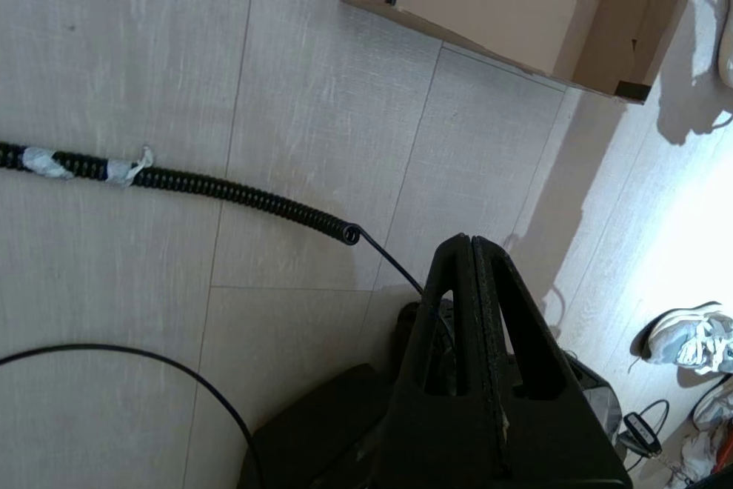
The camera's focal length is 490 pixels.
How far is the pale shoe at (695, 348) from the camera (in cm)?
104.7
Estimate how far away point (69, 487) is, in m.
0.588
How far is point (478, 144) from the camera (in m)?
0.625
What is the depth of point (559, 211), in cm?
75.1
